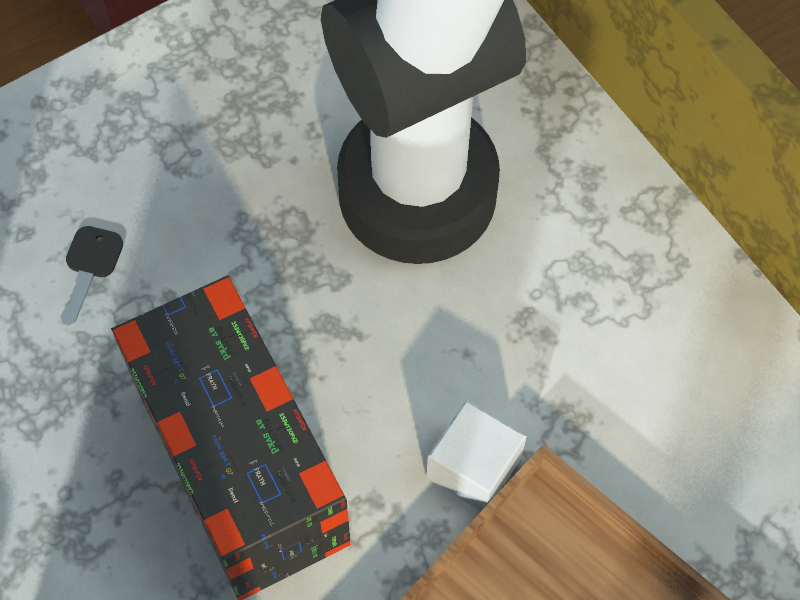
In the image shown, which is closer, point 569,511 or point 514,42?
point 514,42

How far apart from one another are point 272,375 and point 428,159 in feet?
0.442

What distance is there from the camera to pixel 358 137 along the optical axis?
30.78 inches

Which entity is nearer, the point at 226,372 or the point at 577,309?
the point at 226,372

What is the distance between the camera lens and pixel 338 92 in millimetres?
835

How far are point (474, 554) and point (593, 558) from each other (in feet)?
0.192

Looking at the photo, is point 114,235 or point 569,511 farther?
point 114,235

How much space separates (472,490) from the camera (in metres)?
0.709

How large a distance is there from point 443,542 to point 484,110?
253 mm

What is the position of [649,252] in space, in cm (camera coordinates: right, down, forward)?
(13.5, -2.6, 79.2)

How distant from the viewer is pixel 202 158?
81.6cm

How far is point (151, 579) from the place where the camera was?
71.4cm

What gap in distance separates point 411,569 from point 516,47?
0.257 m

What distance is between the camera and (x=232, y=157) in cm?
81.7

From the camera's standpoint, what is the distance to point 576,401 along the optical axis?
29.73 inches

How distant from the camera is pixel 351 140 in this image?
781 mm

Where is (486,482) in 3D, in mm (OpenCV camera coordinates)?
(41, 87, 700)

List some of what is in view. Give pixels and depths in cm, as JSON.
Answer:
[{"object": "key", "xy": [89, 264], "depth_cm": 78.4}]
